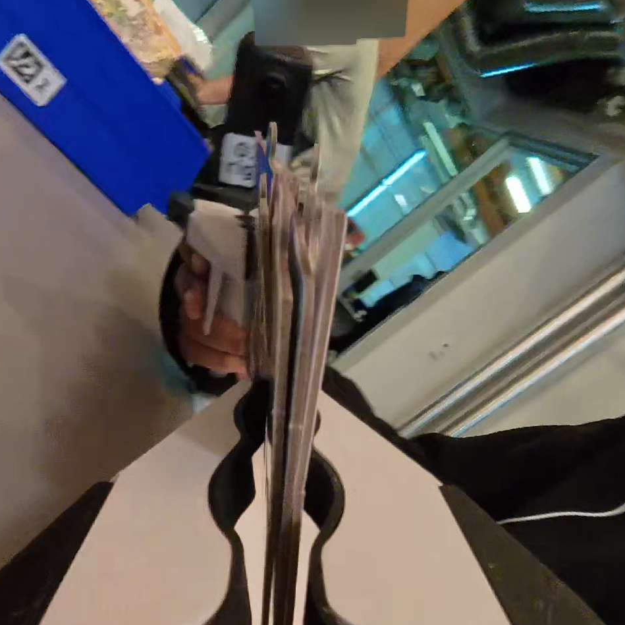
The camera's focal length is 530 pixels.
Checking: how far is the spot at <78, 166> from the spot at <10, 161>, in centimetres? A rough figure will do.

13 centimetres

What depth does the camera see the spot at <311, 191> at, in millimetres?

111 millimetres

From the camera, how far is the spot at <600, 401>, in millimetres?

2926 millimetres

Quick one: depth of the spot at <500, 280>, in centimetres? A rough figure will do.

345 centimetres

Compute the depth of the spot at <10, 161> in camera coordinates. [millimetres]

379 millimetres

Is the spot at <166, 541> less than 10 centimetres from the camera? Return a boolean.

true

